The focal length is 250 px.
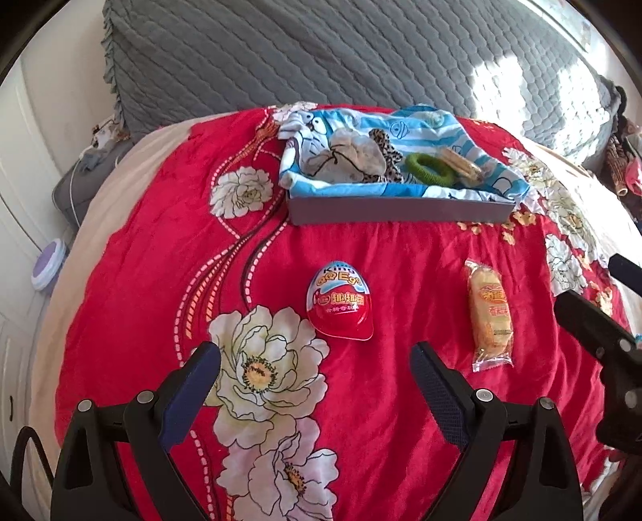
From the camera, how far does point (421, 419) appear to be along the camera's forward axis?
160 millimetres

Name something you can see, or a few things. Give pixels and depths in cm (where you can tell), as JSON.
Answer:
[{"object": "blue striped cloth", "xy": [437, 139], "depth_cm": 36.1}, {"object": "leopard-print scrunchie", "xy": [387, 154], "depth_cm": 29.0}, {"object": "red bedspread", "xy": [161, 281], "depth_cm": 22.4}, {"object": "green ring", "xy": [431, 168]}, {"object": "snack packet", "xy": [490, 315], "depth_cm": 17.8}, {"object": "tray", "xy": [401, 209], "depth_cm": 26.0}]

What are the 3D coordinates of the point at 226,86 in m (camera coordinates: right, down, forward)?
(-0.231, -0.475, 0.462)

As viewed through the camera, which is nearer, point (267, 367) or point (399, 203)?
point (267, 367)

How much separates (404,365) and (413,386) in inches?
0.81

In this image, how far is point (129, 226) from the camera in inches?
10.43

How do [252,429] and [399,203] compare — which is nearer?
[252,429]

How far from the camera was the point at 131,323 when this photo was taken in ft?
0.65

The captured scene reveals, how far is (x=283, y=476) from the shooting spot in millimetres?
136

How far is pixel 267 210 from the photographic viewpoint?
0.28m

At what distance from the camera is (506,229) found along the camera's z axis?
26.1 centimetres

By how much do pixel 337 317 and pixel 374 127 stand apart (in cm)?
35.3

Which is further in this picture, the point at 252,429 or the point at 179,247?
the point at 179,247

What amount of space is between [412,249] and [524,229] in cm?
19.0

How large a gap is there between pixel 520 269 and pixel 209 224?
1.251 ft

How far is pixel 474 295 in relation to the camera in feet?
0.65

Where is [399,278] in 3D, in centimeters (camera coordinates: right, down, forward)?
(8.0, 0.4, 23.3)

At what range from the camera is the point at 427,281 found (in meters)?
0.23
